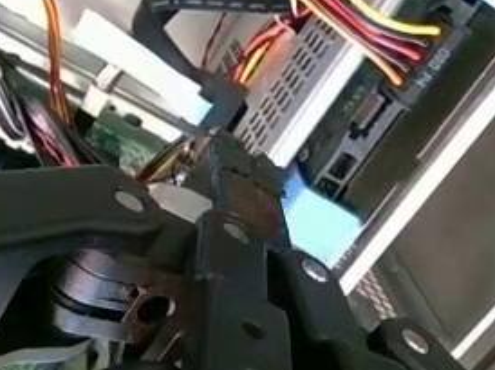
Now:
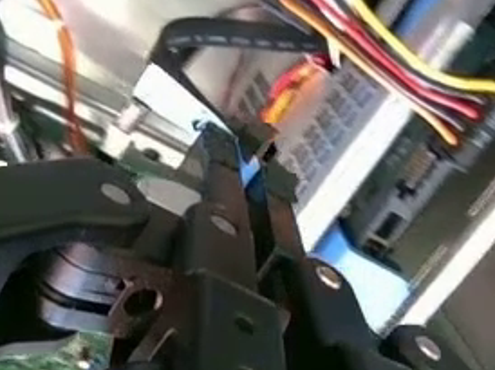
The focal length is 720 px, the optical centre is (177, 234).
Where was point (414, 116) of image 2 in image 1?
[366, 61]
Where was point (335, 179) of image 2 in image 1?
[294, 125]
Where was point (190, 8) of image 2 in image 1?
out of view
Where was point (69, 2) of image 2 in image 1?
out of view
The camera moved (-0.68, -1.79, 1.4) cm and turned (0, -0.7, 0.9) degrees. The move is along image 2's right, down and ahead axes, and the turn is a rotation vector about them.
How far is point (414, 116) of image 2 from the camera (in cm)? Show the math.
Match in image 1: (366, 61)
Lens distortion: small
With the camera's turn undone = (366, 61) rotated by (0, 0.7, -0.9) degrees = (373, 57)
Disparity in y = 57 - 116 = -59 px
Pixels from centre = 57 - 234 = -177 px
Depth = (focal length * move down - pixels from centre * move ahead) / disparity = (720 * (-1.79) - (-177) * 1.4) / (-59) = (-1288.8 - (-247.8)) / (-59) = -1041 / (-59) = 17.6 cm
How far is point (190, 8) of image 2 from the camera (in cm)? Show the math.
Match in image 1: out of view, so can't triangulate
Depth ≈ 30.6 cm
